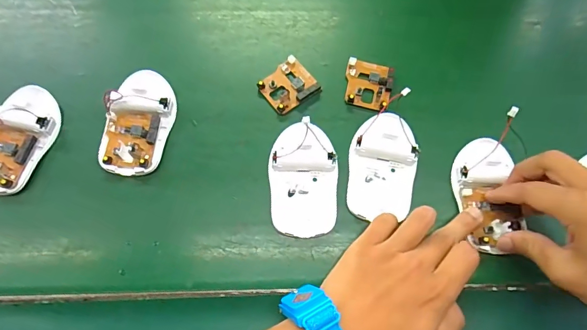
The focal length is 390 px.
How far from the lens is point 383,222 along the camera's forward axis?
0.984ft

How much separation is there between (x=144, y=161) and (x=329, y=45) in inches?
8.35

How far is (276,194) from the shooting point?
0.332m

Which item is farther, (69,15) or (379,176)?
(69,15)

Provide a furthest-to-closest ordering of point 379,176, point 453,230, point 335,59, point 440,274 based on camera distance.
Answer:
1. point 335,59
2. point 379,176
3. point 453,230
4. point 440,274

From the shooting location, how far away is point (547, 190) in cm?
27.2

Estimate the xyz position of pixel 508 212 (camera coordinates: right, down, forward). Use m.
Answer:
(0.180, 0.039, 0.328)

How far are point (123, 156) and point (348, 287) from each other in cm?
21.3

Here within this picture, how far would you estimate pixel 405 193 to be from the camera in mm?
336

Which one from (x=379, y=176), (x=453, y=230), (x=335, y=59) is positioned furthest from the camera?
(x=335, y=59)

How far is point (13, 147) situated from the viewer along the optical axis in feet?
1.087

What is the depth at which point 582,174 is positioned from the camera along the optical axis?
266 millimetres

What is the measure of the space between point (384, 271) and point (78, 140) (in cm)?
28.1

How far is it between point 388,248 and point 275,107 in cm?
16.2

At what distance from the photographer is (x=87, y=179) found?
33.2 cm

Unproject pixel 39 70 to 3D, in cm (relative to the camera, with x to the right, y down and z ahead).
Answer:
(-24.7, -9.2, 38.2)

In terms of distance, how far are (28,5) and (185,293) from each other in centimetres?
33.6

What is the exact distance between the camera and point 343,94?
375 millimetres

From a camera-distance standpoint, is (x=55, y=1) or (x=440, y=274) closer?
(x=440, y=274)

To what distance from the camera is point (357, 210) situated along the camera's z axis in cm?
32.8

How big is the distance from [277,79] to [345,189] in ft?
0.406

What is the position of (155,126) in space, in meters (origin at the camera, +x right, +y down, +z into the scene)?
(-0.120, -0.034, 0.341)
